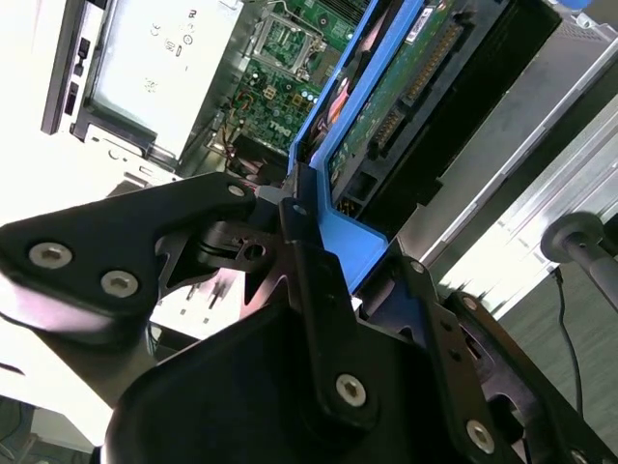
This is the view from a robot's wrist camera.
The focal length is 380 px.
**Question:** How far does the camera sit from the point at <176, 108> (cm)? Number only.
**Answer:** 29.7

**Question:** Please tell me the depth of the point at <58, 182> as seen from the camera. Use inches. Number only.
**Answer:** 19.8

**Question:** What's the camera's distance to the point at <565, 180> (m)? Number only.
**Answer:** 0.491

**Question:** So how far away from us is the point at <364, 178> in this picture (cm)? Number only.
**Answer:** 13.1

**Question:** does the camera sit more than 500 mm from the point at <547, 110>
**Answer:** nope

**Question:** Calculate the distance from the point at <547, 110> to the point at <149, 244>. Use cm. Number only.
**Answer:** 31.9

